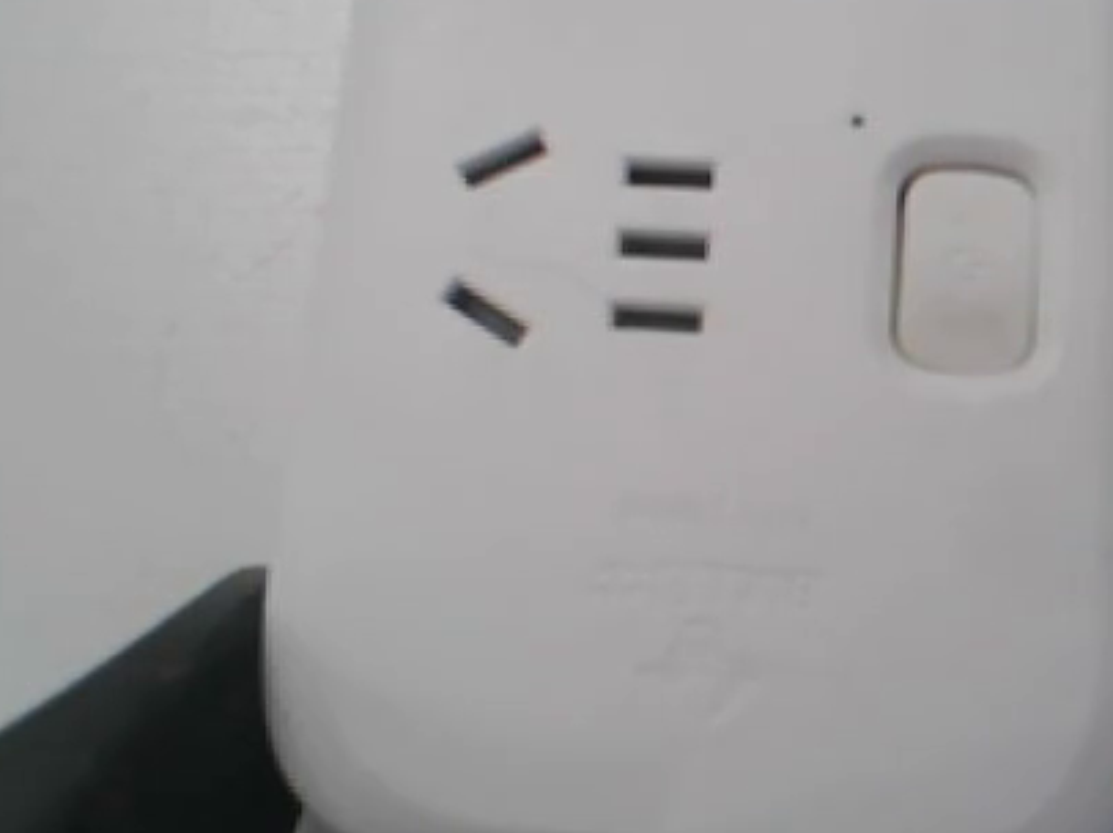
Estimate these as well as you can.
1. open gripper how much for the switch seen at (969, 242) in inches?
0.4 in
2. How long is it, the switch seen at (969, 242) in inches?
0.7 in
